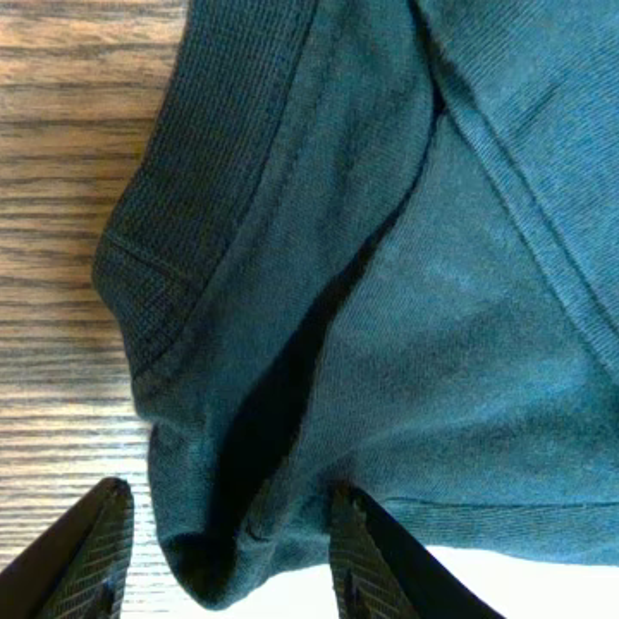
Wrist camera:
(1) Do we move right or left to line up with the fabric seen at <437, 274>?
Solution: Right
